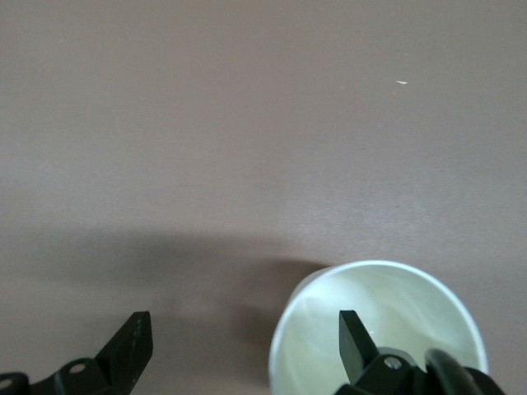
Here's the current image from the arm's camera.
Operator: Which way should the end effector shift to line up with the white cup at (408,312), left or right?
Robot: Right.
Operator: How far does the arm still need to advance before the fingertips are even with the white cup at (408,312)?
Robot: ~0.5 inches.
